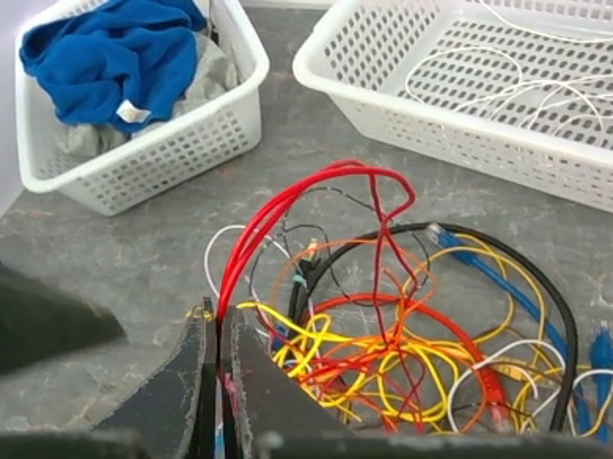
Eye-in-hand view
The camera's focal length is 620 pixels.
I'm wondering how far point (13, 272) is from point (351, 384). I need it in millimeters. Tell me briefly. Taking depth into account, point (351, 384) and point (13, 272) are 306 mm apart.
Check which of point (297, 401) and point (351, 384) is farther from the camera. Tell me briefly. Ranking point (297, 401) and point (351, 384) by depth, the farther comes out as point (351, 384).
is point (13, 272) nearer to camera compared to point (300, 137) Yes
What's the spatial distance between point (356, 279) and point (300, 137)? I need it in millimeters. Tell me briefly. A string stretched from point (356, 279) to point (300, 137) would measure 187 mm.
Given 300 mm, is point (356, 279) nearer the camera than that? No
